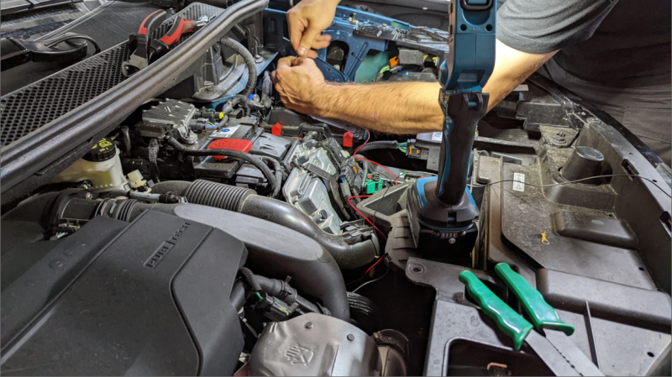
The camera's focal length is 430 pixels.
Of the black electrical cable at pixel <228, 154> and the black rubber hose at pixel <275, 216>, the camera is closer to the black rubber hose.
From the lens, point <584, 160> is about 0.707 metres away.
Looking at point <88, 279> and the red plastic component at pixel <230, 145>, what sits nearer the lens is point <88, 279>.
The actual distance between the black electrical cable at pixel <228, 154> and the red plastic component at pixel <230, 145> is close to 0.041 metres.
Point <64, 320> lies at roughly 0.460 metres from the camera.
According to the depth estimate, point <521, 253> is 0.628 metres from the camera.
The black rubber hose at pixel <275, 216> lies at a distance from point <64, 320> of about 0.312 metres.
